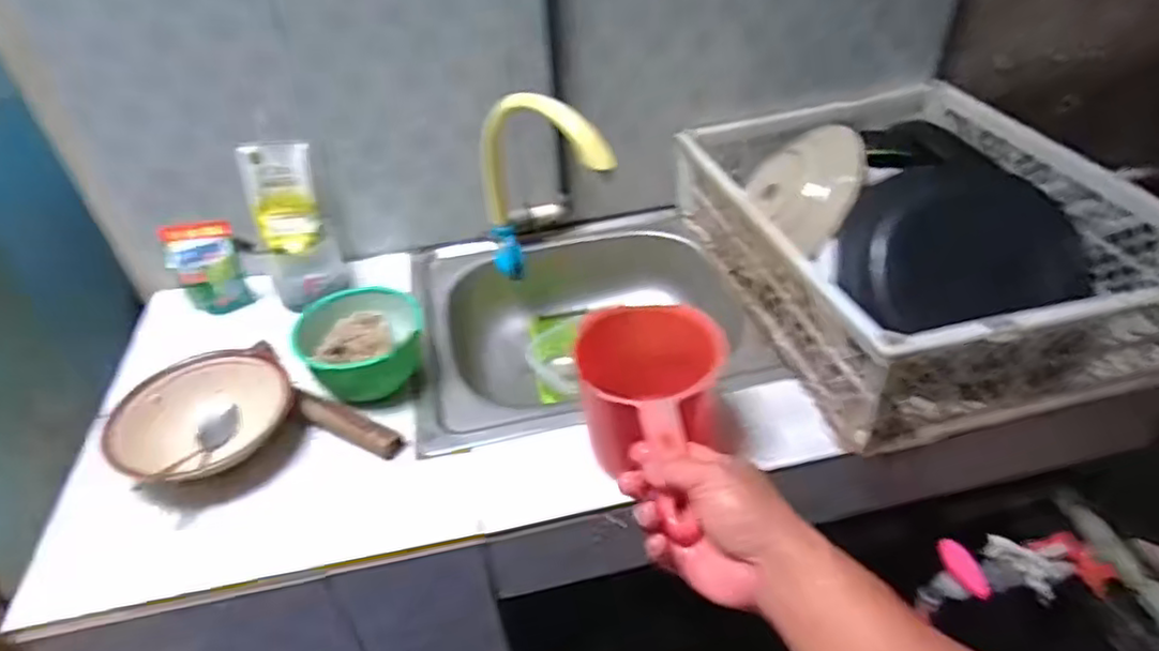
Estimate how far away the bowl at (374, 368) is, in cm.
79.3
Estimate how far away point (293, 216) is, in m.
0.85
